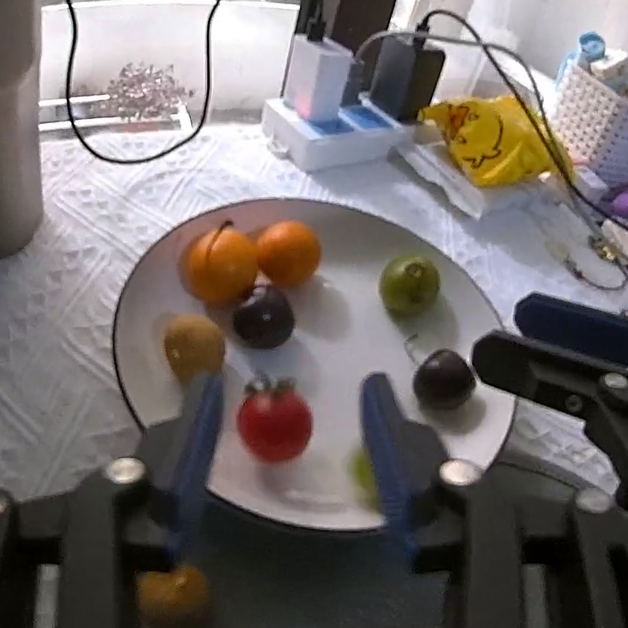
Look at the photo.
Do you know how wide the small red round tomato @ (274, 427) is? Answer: 1.0 inches
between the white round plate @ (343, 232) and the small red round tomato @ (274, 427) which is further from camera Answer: the white round plate
